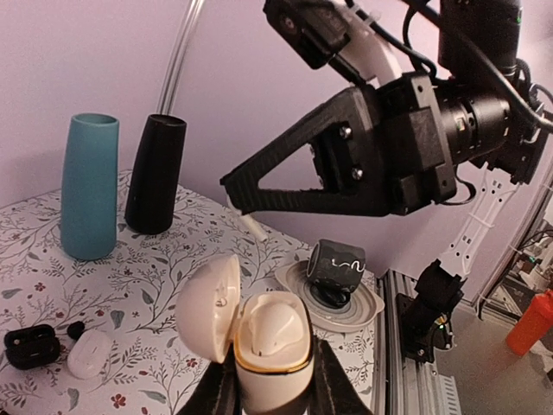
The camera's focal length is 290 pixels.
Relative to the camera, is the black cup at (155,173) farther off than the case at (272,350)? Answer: yes
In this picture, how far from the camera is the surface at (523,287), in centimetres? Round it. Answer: It's 89 centimetres away.
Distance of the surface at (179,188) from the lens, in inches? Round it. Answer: Estimated at 30 inches.
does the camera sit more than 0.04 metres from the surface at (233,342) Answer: yes
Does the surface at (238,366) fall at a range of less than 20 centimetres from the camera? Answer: yes
